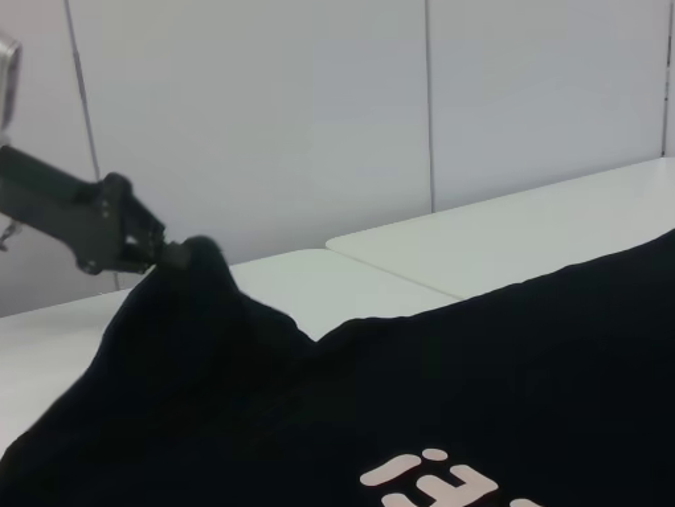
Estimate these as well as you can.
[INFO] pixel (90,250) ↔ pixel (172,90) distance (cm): 28.7
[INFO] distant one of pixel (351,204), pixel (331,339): pixel (351,204)
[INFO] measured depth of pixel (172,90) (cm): 82.4
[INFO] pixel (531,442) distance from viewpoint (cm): 43.9
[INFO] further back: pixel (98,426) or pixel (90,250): pixel (90,250)
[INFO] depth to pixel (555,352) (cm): 55.4
